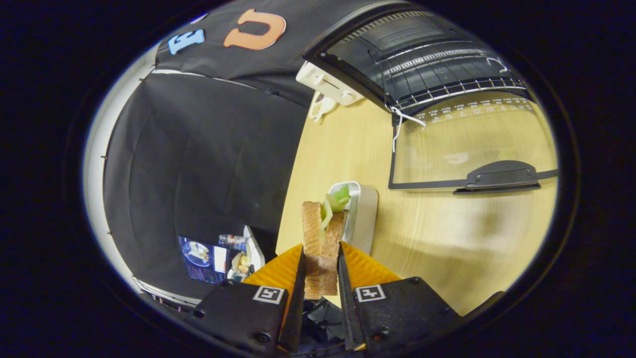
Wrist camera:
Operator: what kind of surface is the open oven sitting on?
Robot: a light wooden table
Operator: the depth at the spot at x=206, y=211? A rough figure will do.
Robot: I'd say 75 centimetres.
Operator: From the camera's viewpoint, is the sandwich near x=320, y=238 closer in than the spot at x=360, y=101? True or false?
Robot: true
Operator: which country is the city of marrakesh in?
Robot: morocco
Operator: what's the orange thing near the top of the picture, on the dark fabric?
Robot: it's a letter u.
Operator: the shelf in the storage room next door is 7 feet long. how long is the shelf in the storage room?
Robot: 7 feet
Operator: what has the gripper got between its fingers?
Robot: it's holding slices of brown bread, like a sandwich.
